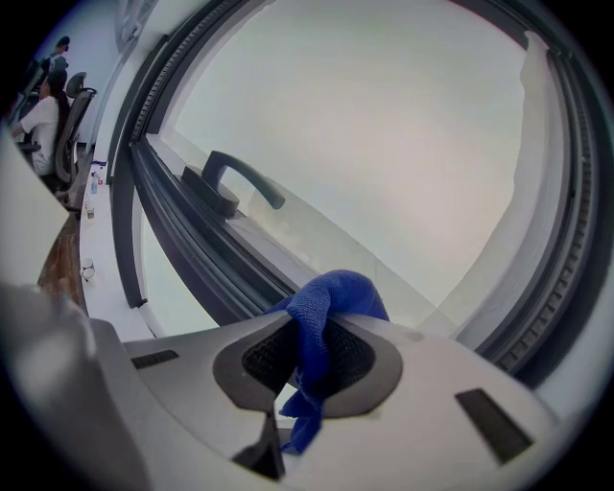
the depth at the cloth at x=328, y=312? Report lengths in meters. Estimated at 0.093 m.
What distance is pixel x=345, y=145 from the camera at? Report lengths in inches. The depth is 5.2 in.
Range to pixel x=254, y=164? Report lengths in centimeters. Maybe 16.7 cm.
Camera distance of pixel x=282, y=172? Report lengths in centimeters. The camera is 15.8 cm from pixel x=282, y=172.
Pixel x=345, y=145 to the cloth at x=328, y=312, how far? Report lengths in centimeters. About 15.6 cm, straight-line.
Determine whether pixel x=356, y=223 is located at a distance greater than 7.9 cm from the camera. yes
